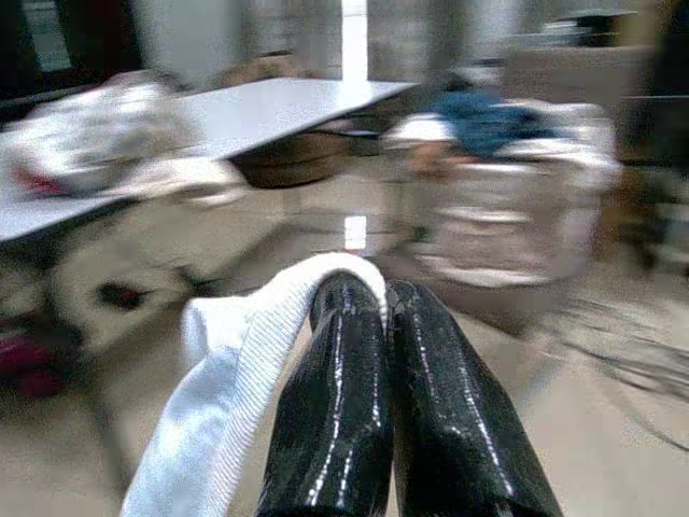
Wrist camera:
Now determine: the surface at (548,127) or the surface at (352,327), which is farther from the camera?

the surface at (548,127)

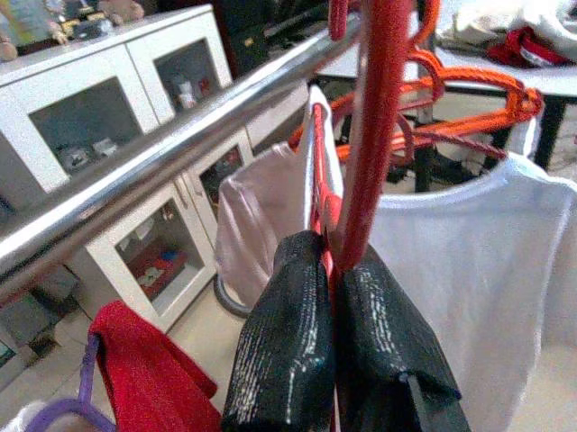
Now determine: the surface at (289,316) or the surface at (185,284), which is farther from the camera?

the surface at (185,284)

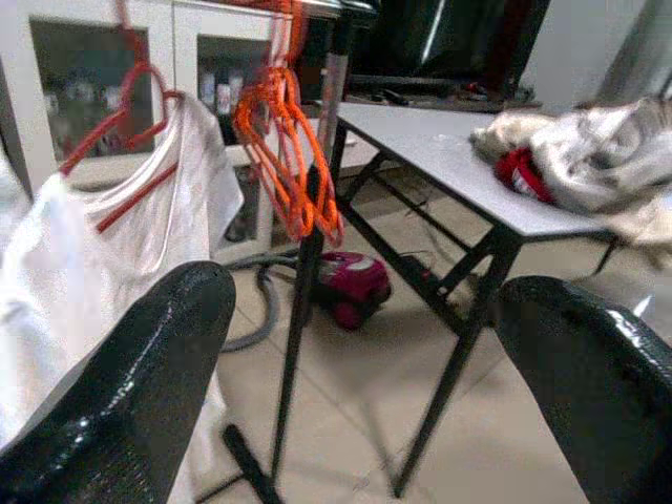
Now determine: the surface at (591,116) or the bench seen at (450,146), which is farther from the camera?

the bench seen at (450,146)

